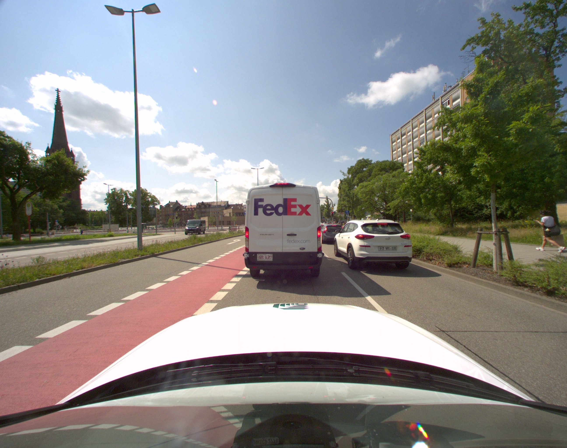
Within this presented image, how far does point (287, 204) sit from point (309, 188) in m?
0.71

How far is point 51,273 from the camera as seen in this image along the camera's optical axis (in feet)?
20.1

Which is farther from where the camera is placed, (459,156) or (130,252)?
(130,252)

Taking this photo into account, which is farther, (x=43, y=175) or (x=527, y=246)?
(x=43, y=175)

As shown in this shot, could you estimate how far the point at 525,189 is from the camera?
1323 centimetres

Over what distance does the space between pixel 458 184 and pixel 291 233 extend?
5.20 m

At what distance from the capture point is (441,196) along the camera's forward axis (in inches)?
630

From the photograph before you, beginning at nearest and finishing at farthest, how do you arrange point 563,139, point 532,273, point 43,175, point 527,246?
point 532,273, point 563,139, point 527,246, point 43,175

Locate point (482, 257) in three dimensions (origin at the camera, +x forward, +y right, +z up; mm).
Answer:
(6771, 6206, -1092)

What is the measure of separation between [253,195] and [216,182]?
51.6 metres

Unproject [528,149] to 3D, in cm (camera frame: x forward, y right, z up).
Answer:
(543, 618, 185)

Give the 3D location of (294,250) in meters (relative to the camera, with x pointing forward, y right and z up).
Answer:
(5.26, 0.17, -0.67)

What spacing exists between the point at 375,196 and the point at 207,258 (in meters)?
28.2

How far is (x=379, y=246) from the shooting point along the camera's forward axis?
638 cm

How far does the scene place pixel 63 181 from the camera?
900 inches

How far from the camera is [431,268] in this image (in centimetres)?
690

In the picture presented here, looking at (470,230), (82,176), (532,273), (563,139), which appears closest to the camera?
(532,273)

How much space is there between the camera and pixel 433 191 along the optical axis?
16032 millimetres

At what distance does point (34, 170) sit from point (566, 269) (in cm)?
3605

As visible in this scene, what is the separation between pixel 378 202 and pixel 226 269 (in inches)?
1209

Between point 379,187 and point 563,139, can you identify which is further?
point 379,187

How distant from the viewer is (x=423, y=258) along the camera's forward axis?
8011 mm

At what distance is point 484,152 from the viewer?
583 centimetres
